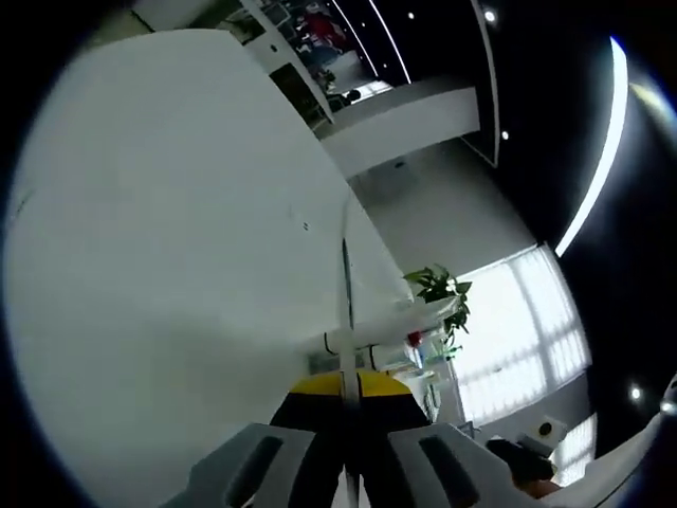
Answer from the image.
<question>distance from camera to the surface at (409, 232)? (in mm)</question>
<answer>2813 mm.</answer>
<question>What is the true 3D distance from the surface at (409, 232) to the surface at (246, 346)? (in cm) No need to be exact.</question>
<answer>283 cm.</answer>
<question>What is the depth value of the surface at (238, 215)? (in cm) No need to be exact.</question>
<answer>23 cm.</answer>
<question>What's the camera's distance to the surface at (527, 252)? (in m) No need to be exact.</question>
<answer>2.11 m.</answer>
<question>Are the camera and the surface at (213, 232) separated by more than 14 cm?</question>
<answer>Yes.</answer>
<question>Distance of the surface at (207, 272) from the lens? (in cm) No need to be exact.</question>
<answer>17 cm.</answer>
